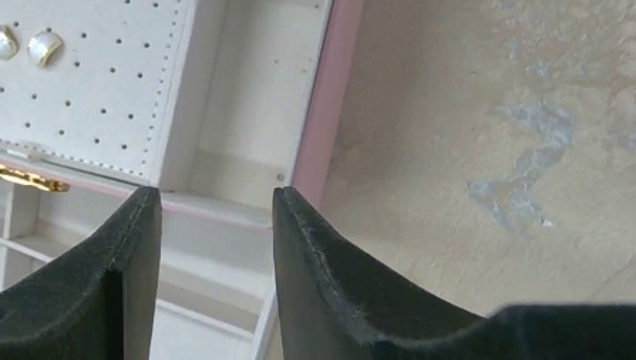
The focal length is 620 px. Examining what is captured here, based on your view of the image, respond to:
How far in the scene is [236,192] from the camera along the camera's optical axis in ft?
0.846

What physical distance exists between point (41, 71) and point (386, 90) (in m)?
0.153

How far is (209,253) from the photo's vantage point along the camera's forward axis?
11.64 inches

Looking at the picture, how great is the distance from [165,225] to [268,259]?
0.174 feet

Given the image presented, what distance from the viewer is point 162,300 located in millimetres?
281

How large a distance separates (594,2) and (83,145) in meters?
0.224

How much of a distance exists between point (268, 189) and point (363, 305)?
177 millimetres

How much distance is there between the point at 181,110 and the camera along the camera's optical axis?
0.232 meters

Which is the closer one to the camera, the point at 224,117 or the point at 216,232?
the point at 224,117

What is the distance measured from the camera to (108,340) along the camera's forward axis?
77 mm

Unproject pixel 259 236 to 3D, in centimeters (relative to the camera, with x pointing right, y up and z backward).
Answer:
(-2.8, -2.6, -29.2)

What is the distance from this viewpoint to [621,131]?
0.920 feet

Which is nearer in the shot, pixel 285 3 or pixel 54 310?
pixel 54 310

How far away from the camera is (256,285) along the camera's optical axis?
293 mm

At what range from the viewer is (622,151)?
0.281m

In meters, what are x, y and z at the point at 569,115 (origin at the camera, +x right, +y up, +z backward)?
(0.106, 0.028, -0.283)

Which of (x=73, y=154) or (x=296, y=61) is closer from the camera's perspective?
(x=73, y=154)

